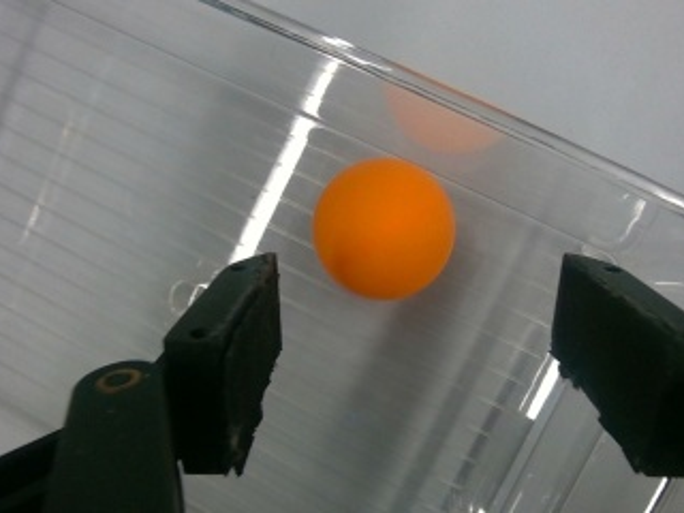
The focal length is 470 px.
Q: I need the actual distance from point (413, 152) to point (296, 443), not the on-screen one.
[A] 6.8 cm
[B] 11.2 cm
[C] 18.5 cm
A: [B]
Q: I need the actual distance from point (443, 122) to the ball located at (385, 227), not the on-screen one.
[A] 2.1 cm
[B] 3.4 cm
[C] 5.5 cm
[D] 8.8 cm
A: [C]
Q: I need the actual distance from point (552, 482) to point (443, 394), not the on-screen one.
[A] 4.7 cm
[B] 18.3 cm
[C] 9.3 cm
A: [A]
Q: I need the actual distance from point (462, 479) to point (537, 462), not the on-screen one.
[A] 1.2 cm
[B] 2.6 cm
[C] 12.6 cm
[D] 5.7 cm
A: [B]
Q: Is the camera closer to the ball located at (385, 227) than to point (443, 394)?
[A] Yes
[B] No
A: [A]
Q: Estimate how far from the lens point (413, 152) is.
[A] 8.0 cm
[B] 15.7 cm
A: [B]
